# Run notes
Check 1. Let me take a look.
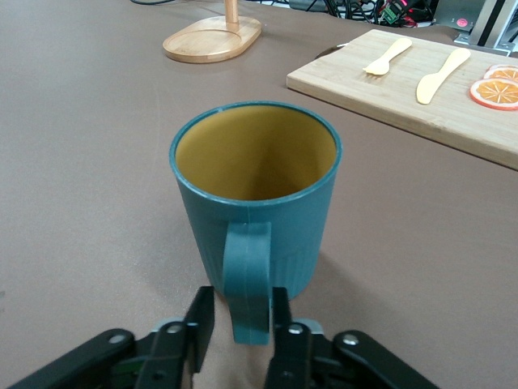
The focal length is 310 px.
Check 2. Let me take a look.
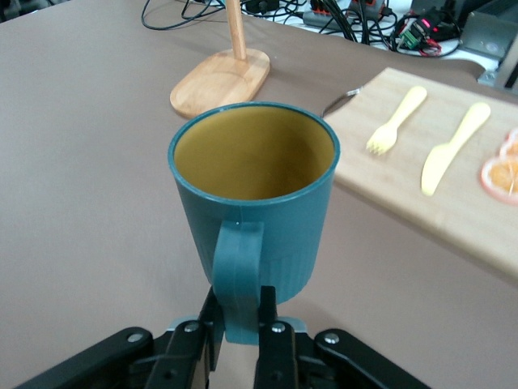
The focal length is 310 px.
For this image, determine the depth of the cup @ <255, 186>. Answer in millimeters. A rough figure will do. 200
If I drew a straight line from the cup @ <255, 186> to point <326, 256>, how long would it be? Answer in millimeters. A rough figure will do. 141
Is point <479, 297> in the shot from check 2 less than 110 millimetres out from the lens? no
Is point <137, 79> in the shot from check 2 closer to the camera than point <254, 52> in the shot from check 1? no
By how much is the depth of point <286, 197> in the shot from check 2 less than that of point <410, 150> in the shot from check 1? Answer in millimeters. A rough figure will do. 178
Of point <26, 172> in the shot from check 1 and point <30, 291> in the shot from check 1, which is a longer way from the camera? point <26, 172> in the shot from check 1
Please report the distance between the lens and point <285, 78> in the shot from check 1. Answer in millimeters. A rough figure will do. 429
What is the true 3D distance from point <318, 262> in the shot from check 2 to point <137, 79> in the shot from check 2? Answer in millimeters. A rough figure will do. 494
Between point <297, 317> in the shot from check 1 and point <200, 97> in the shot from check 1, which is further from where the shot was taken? point <200, 97> in the shot from check 1
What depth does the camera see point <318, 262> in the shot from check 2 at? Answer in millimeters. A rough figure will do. 302
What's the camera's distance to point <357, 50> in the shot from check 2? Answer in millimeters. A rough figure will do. 570
